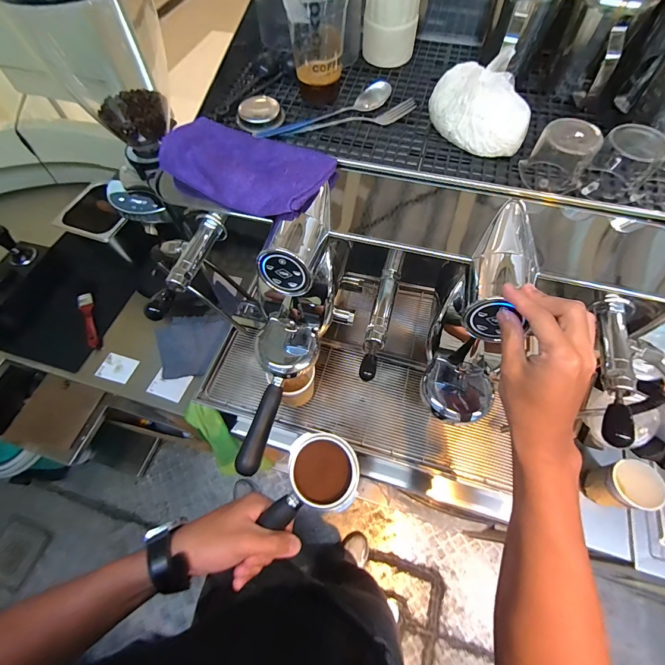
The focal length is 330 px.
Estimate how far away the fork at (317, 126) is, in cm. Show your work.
Endpoints: (258, 136), (416, 102)
Actual size ≈ 22.2 cm
Size in pixels = √((416 - 258)² + (136 - 102)²) = 162 px
Depth = focal length × actual size / size in pixels = 330 × 22.2 / 162 = 45.2 cm
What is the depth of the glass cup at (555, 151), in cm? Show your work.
Endpoints: (580, 119), (539, 190)
Actual size ≈ 9.6 cm
Size in pixels = √((580 - 539)² + (190 - 119)²) = 82 px
Depth = focal length × actual size / size in pixels = 330 × 9.6 / 82 = 38.6 cm
